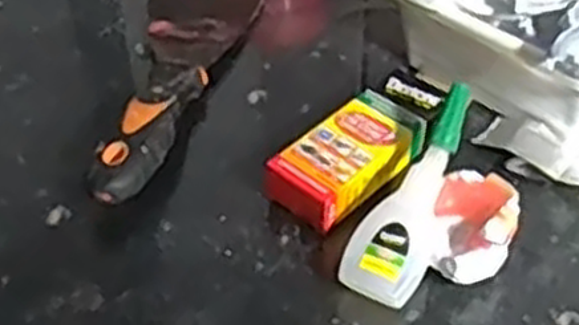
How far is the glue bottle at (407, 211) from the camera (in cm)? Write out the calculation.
Opposite edges: (467, 86), (362, 297)
Actual span ≈ 10.6 cm
Span in the image = √((467 - 362)² + (297 - 86)²) = 236 px
Focal length ≈ 980 px
Depth = focal length × actual span / span in the image = 980 × 10.6 / 236 = 44.0 cm
